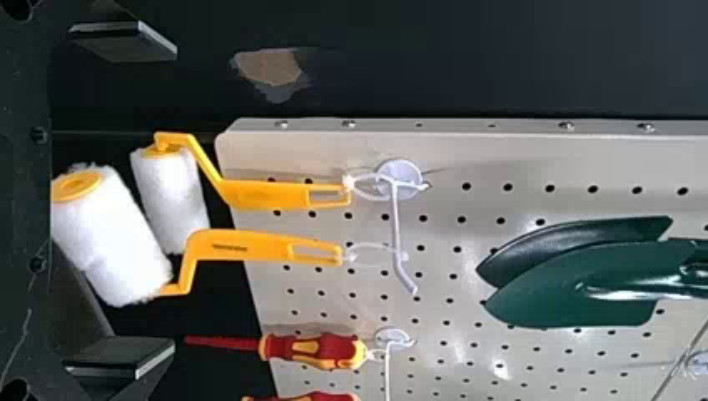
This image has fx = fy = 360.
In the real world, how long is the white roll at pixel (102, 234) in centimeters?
8.3 centimeters
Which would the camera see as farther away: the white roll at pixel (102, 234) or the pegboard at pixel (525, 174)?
The pegboard
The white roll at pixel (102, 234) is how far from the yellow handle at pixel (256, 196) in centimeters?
9.6 centimeters
